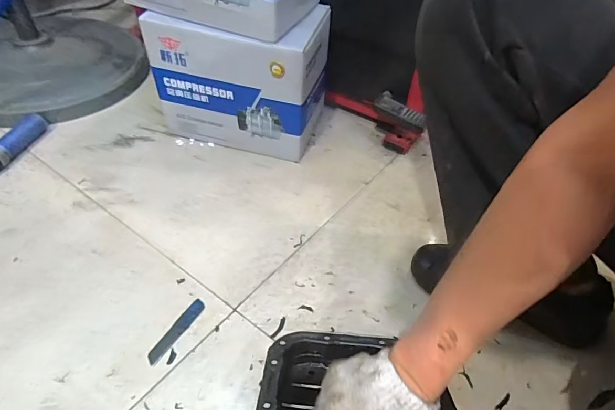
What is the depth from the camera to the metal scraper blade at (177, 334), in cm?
51.6
